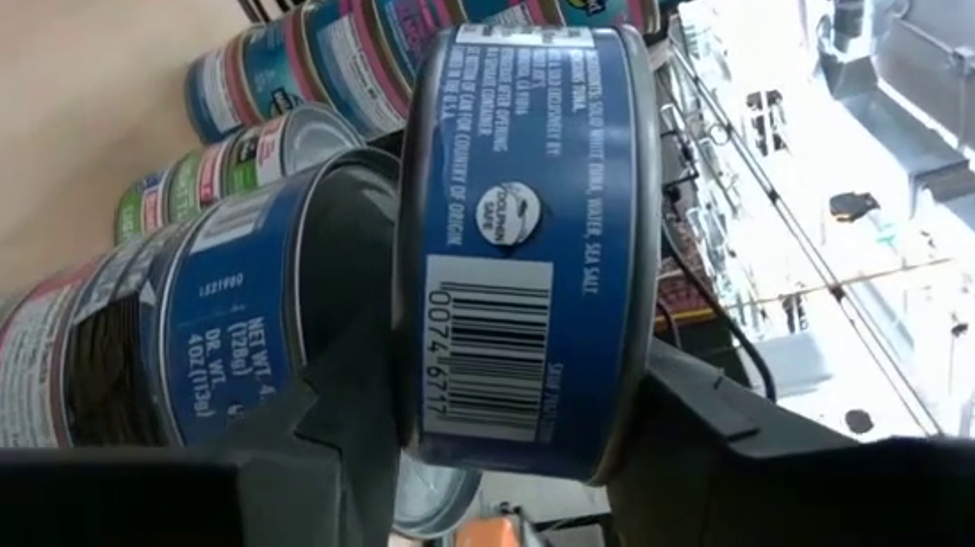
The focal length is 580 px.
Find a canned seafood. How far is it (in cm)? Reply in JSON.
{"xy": [275, 148], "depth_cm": 22.7}
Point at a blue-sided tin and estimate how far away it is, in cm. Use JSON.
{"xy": [232, 294], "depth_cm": 10.2}
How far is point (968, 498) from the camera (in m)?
0.04
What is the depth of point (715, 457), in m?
0.06
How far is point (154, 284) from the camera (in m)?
0.11
